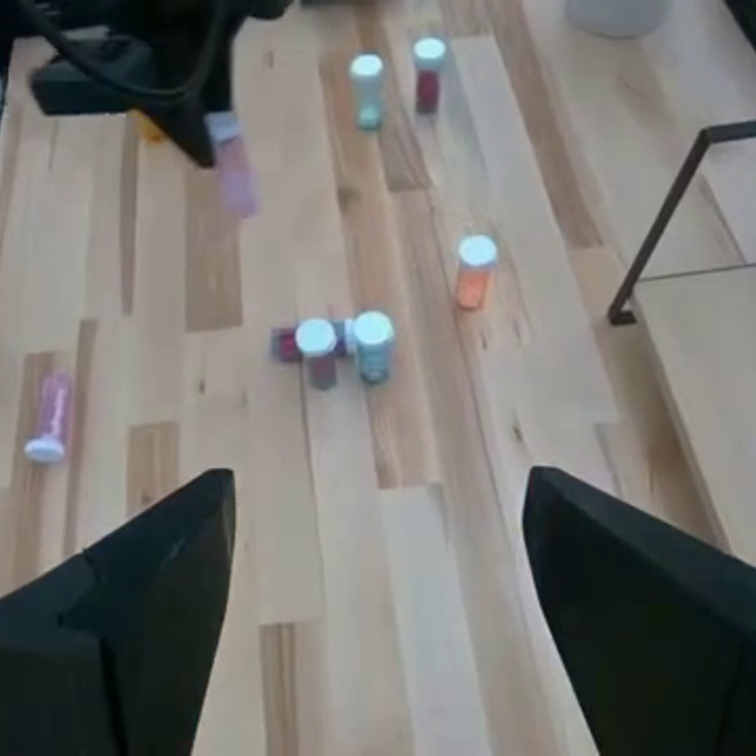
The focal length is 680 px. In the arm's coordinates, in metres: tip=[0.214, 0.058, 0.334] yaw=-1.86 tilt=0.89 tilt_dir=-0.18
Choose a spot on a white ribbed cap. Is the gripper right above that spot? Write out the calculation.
White ribbed cap: at (374, 328)
Where the gripper would land: (411, 698)
Error right in the image ≈ -0.008 m
Error up in the image ≈ 0.221 m
Image right, in the arm's axes = (cos(yaw), sin(yaw)) = (cos(-1.86), sin(-1.86)) = (-0.285, -0.958)
Image up, in the arm's axes = (-sin(yaw), cos(yaw)) = (0.958, -0.285)
Move = error right × image right + error up × image up = -0.008 × (-0.285, -0.958) + 0.221 × (0.958, -0.285) = (0.214, -0.055) m
Target = tip + move = (0.214, 0.058) + (0.214, -0.055) = (0.428, 0.003) m
Distance to move = √(0.214² + (-0.055)²) = 0.221 m
Lined up (within 0.02 m)? 0.221 ≥ 0.02, so no
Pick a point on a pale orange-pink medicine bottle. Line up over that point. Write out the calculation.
Pale orange-pink medicine bottle: at (475, 244)
Where the gripper would land: (411, 698)
Error right in the image ≈ 0.066 m
Error up in the image ≈ 0.286 m
Image right, in the arm's axes = (cos(yaw), sin(yaw)) = (cos(-1.86), sin(-1.86)) = (-0.285, -0.958)
Image up, in the arm's axes = (-sin(yaw), cos(yaw)) = (0.958, -0.285)
Move = error right × image right + error up × image up = 0.066 × (-0.285, -0.958) + 0.286 × (0.958, -0.285) = (0.255, -0.145) m
Target = tip + move = (0.214, 0.058) + (0.255, -0.145) = (0.469, -0.087) m
Distance to move = √(0.255² + (-0.145)²) = 0.293 m
Lined up already (within 0.02 m)? 0.293 ≥ 0.02, so no
